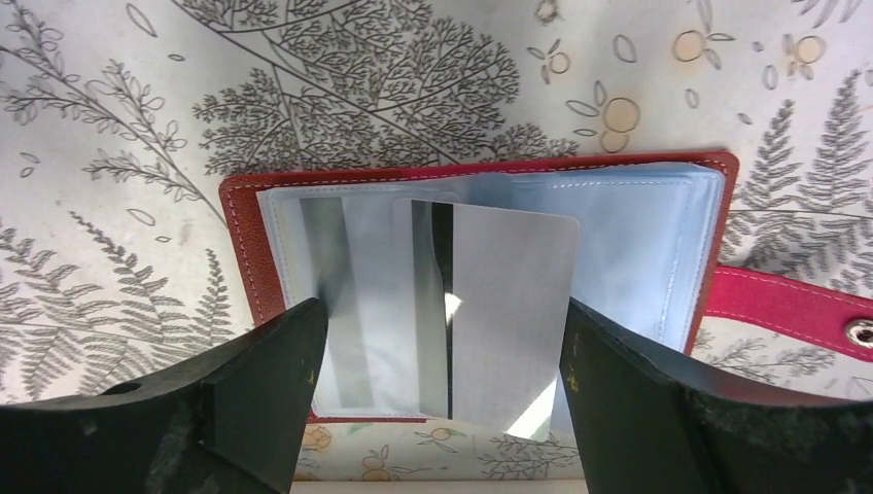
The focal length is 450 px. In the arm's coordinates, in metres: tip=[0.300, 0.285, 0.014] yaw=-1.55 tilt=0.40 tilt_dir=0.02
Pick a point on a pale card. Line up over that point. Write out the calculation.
Pale card: at (512, 309)
Spot straight below the gripper: (438, 306)
Error right in the image ≈ 0.023 m
Error up in the image ≈ 0.007 m
Image right, in the arm's axes = (cos(yaw), sin(yaw)) = (cos(-1.55), sin(-1.55)) = (0.021, -1.000)
Image up, in the arm's axes = (-sin(yaw), cos(yaw)) = (1.000, 0.021)
Move = error right * image right + error up * image up = 0.023 * (0.021, -1.000) + 0.007 * (1.000, 0.021) = (0.007, -0.023) m
Target = tip + move = (0.300, 0.285) + (0.007, -0.023) = (0.307, 0.262) m
Length of the move = sqrt(0.007^2 + (-0.023)^2) = 0.024 m
Lined up before moving (within 0.02 m)? 0.024 >= 0.02, so no
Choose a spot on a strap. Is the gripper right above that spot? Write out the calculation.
Strap: at (793, 309)
Spot straight below the gripper: (438, 306)
Error right in the image ≈ 0.125 m
Error up in the image ≈ -0.006 m
Image right, in the arm's axes = (cos(yaw), sin(yaw)) = (cos(-1.55), sin(-1.55)) = (0.021, -1.000)
Image up, in the arm's axes = (-sin(yaw), cos(yaw)) = (1.000, 0.021)
Move = error right * image right + error up * image up = 0.125 * (0.021, -1.000) + (-0.006) * (1.000, 0.021) = (-0.003, -0.125) m
Target = tip + move = (0.300, 0.285) + (-0.003, -0.125) = (0.297, 0.160) m
Length of the move = sqrt((-0.003)^2 + (-0.125)^2) = 0.125 m
Lined up (within 0.02 m)? 0.125 >= 0.02, so no
